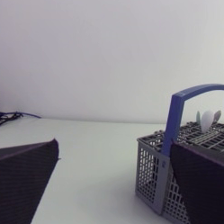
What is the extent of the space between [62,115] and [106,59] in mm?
288

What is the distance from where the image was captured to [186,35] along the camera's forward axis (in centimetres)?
71.8

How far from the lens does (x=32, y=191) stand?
7.7cm

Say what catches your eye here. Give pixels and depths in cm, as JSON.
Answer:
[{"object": "cutlery basket", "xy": [157, 173], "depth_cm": 29.9}]

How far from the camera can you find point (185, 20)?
0.701 metres

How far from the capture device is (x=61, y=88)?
2.596 feet

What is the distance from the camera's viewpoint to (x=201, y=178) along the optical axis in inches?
2.70

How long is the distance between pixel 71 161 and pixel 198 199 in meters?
0.459

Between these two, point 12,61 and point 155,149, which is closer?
point 155,149

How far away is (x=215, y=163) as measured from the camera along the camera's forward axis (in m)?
0.060

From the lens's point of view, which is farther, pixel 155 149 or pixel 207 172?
pixel 155 149

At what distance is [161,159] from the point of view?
29.0 centimetres

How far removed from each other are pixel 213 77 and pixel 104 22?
1.624 feet

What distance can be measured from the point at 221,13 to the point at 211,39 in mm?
128

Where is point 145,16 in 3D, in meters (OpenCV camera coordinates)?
(0.125, -0.360, 0.705)

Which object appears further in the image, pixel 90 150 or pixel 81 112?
pixel 81 112

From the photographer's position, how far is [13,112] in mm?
795

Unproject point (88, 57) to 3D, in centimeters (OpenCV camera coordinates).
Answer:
(-9.0, -20.8, 75.4)
